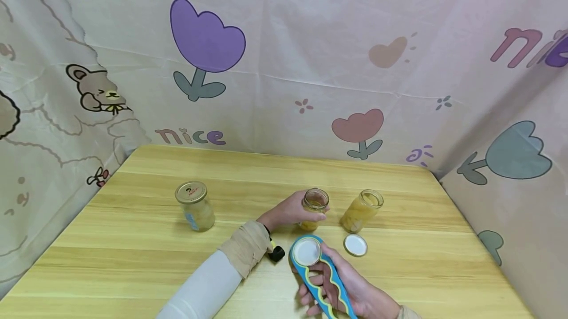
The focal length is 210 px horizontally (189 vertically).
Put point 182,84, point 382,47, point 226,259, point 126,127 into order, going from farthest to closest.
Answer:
point 126,127 → point 182,84 → point 382,47 → point 226,259

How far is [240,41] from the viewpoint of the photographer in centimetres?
41.7

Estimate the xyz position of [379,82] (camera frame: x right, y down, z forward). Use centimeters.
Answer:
(21.7, -20.4, 49.4)

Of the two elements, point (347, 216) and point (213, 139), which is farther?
point (213, 139)

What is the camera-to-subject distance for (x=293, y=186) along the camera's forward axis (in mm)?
609

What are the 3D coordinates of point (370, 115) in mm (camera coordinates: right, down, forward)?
(226, -136, 575)

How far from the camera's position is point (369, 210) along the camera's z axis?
44.8 cm

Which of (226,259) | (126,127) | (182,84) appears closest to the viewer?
(226,259)

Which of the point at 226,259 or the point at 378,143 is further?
the point at 378,143

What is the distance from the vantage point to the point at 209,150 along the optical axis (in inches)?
26.83

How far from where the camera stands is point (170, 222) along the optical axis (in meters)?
0.467

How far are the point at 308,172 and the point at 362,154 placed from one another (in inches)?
8.25

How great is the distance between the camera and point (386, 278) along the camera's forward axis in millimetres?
451

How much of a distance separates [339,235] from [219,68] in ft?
1.700

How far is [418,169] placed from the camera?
74.4 cm

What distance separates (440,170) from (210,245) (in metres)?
0.776

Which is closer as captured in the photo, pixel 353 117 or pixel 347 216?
pixel 347 216

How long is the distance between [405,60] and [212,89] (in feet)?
1.474

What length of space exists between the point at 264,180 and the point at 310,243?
0.819ft

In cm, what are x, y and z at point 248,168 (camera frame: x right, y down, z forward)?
(-12.8, 3.6, 64.2)

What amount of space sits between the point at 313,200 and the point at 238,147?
333 mm

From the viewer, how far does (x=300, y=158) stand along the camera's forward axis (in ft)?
2.319

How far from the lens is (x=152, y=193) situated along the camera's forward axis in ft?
1.675
